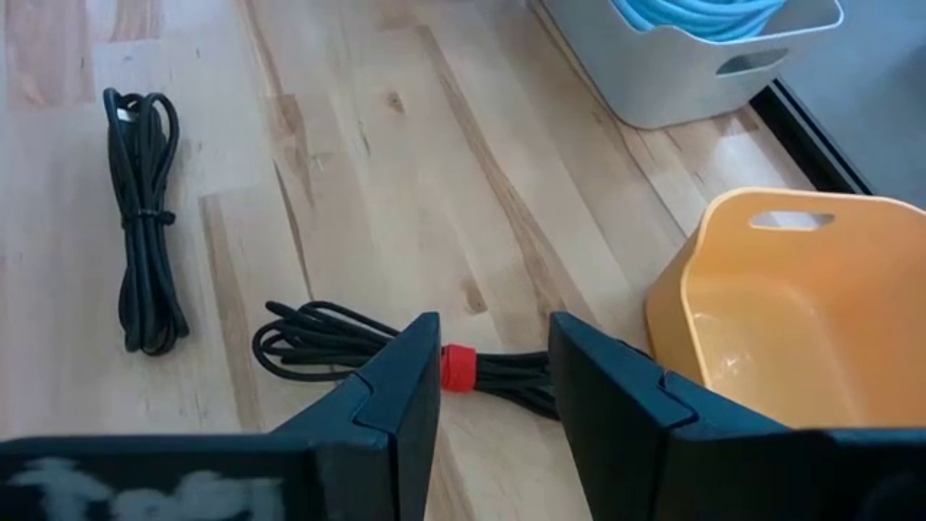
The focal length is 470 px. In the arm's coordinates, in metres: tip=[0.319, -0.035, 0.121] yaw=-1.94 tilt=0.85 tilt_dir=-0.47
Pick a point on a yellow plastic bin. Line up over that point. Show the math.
Yellow plastic bin: at (786, 306)
Going straight down, the gripper lands at: (450, 425)
Gap right in the picture ~ 0.206 m
Gap up in the picture ~ 0.073 m
Picture right, in the arm's axes = (cos(yaw), sin(yaw)) = (cos(-1.94), sin(-1.94)) = (-0.361, -0.933)
Picture up, in the arm's axes = (-sin(yaw), cos(yaw)) = (0.933, -0.361)
Move = gap right * picture right + gap up * picture up = 0.206 * (-0.361, -0.933) + 0.073 * (0.933, -0.361) = (-0.006, -0.219) m
New position = tip + move = (0.319, -0.035) + (-0.006, -0.219) = (0.313, -0.254) m
Distance to move = sqrt((-0.006)**2 + (-0.219)**2) = 0.219 m
Lined up before moving (within 0.02 m)? 0.219 >= 0.02, so no
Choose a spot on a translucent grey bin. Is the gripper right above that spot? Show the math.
Translucent grey bin: at (673, 78)
Going straight down, the gripper lands at: (450, 425)
Gap right in the picture ~ 0.132 m
Gap up in the picture ~ 0.198 m
Picture right, in the arm's axes = (cos(yaw), sin(yaw)) = (cos(-1.94), sin(-1.94)) = (-0.361, -0.933)
Picture up, in the arm's axes = (-sin(yaw), cos(yaw)) = (0.933, -0.361)
Move = gap right * picture right + gap up * picture up = 0.132 * (-0.361, -0.933) + 0.198 * (0.933, -0.361) = (0.137, -0.195) m
New position = tip + move = (0.319, -0.035) + (0.137, -0.195) = (0.456, -0.230) m
Distance to move = sqrt(0.137**2 + (-0.195)**2) = 0.238 m
Lined up (within 0.02 m)? 0.238 >= 0.02, so no
